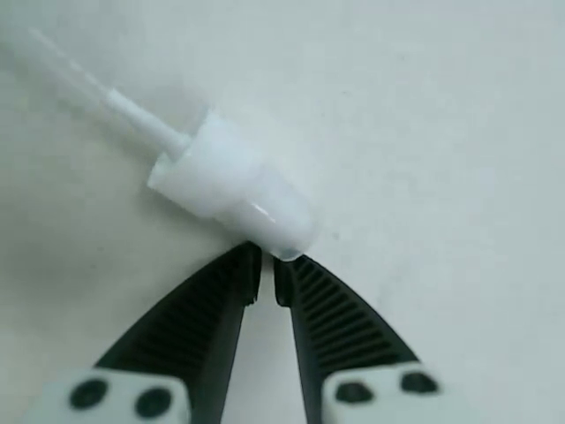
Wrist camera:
Q1. Which one is closer up, pixel (386, 148) or pixel (518, 354)?
1) pixel (518, 354)
2) pixel (386, 148)
A1. 2)

Q2. Say the depth of pixel (199, 128).
1) 29 mm
2) 15 mm
3) 111 mm
4) 57 mm
A2. 3)

Q3. Which is closest to the camera between pixel (549, 297) and pixel (328, 346)?
1) pixel (549, 297)
2) pixel (328, 346)
A3. 2)

Q4. i need the depth for pixel (335, 132)
1) 68 mm
2) 130 mm
A4. 2)

Q5. Please report the distance between the lens and pixel (41, 281).
1) 272 mm
2) 127 mm
A5. 2)

Q6. how far is it pixel (335, 132) to pixel (328, 346)
1) 144 mm
2) 69 mm
3) 299 mm
A6. 2)

Q7. Pixel (518, 354) to pixel (41, 281), how far?
1) 180 mm
2) 100 mm
A7. 1)

